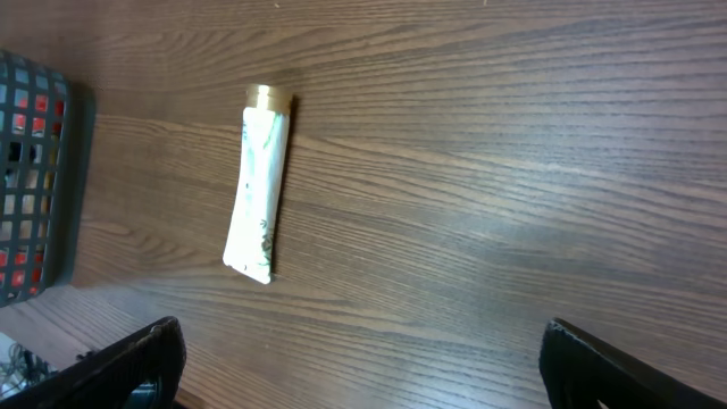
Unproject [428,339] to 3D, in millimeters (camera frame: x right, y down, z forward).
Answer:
(64, 128, 345)

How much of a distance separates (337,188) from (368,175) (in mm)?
37

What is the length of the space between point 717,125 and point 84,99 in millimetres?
776

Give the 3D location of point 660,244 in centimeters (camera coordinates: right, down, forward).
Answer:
(22.5, 3.2, 27.3)

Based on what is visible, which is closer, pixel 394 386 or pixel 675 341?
pixel 675 341

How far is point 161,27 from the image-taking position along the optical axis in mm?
518

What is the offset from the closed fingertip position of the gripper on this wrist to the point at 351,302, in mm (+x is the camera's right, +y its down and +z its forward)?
(-9, 68, 286)

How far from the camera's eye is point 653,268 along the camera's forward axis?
10.81 inches

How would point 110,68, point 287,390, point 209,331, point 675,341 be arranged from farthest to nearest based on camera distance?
1. point 110,68
2. point 209,331
3. point 287,390
4. point 675,341

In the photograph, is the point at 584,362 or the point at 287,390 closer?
the point at 584,362

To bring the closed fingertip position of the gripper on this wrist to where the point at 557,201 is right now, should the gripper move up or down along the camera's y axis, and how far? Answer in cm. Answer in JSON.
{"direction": "up", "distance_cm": 3.6}

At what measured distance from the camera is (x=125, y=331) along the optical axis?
0.534 m

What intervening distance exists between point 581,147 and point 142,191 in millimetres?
544

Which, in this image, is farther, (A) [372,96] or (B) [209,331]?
(B) [209,331]

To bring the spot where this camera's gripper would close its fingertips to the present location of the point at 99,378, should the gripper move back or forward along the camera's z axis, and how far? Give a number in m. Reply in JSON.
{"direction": "back", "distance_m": 0.029}

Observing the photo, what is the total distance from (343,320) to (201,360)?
219 millimetres

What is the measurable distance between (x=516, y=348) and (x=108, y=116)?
2.085 ft

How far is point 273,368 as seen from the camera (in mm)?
420

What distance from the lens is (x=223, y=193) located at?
0.460 meters

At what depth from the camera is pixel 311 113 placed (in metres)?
0.407

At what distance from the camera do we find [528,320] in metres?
0.310

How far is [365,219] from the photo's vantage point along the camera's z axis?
377mm

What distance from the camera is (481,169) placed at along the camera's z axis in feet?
1.083

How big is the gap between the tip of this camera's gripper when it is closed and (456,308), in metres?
0.264

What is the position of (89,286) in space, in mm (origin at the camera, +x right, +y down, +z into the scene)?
(-427, 133, 575)

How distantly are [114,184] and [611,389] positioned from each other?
0.647 m

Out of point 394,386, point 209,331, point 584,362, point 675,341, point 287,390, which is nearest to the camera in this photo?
point 584,362
